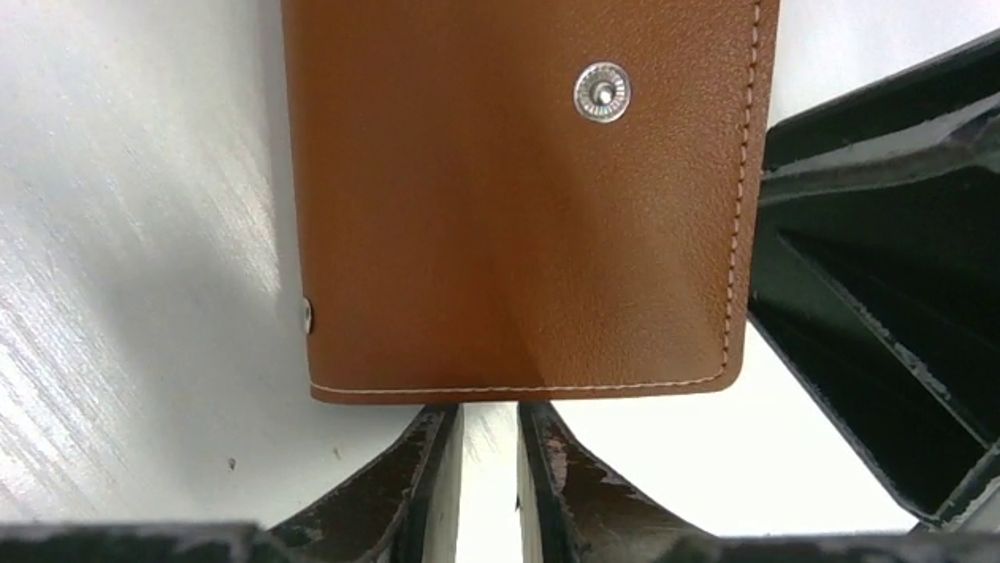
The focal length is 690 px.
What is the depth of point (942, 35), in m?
0.210
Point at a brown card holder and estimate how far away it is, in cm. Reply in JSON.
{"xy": [525, 235], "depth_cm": 11.8}
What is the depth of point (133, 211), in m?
0.118
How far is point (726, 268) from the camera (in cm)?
11.9
